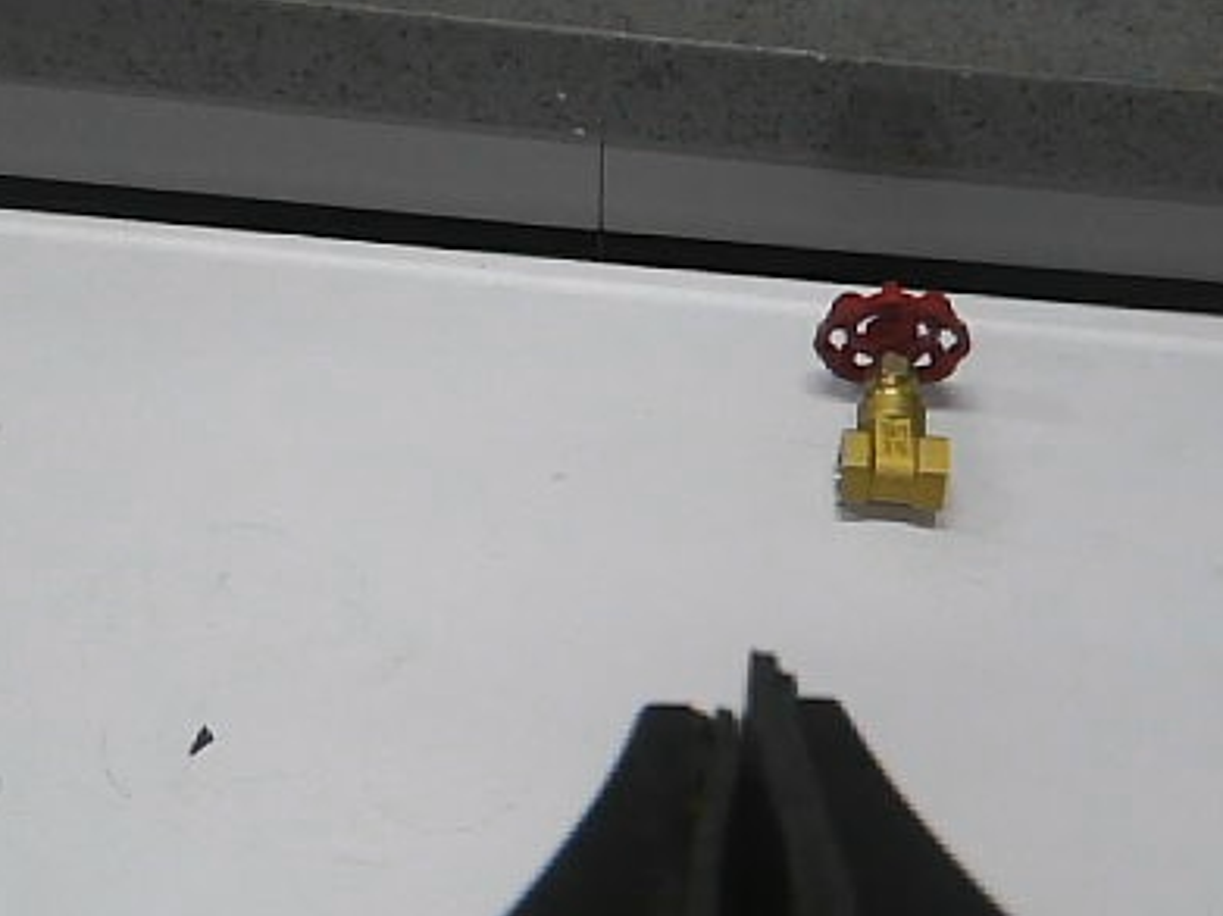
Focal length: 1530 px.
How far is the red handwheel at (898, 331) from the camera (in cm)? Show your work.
True size ≈ 5.0 cm
Edges: (817, 331), (968, 331)
Size in pixels = 968 − 817 = 151 px
Depth = focal length × true size / size in pixels = 1530 × 5.0 / 151 = 50.7 cm
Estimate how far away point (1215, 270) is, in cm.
57.1
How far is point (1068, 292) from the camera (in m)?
0.583
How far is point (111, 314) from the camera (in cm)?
53.6
